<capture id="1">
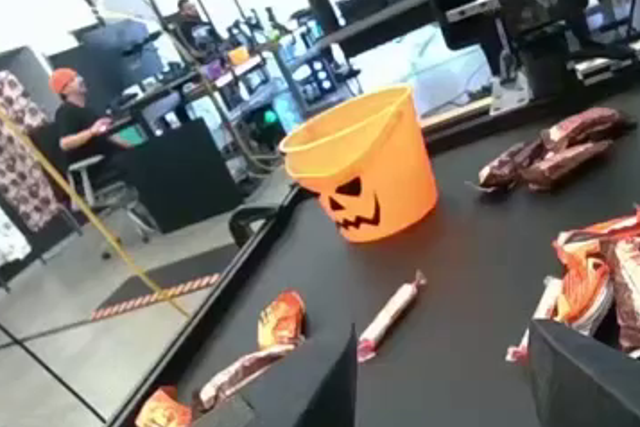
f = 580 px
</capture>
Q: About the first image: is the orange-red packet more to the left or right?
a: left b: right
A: a
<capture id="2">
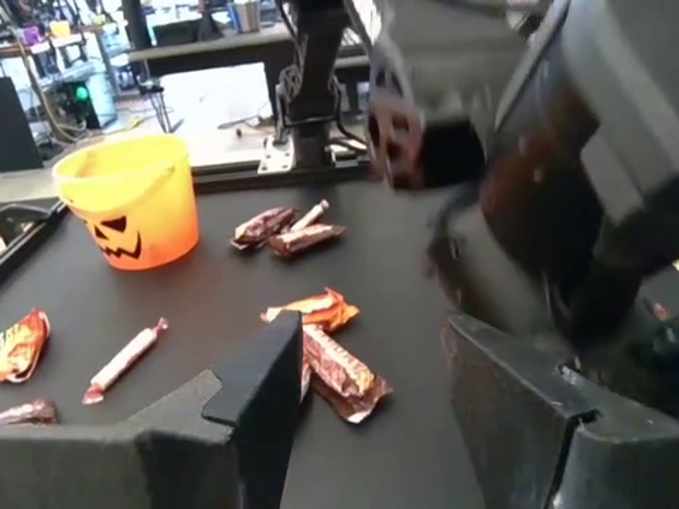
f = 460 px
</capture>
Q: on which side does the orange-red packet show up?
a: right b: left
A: b
